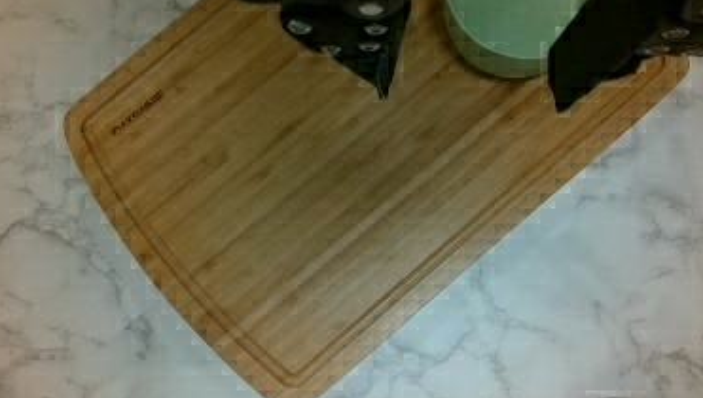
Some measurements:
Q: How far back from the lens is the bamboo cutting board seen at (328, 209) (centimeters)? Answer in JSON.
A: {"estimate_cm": 44.1}
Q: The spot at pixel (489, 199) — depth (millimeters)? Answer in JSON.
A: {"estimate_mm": 433}
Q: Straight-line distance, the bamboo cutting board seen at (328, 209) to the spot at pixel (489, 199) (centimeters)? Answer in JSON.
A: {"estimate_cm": 12.0}
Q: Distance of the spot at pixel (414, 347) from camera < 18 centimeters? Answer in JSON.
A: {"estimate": false}
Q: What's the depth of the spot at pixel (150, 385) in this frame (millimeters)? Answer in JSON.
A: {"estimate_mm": 443}
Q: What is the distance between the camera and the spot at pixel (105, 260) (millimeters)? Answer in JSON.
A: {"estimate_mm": 458}
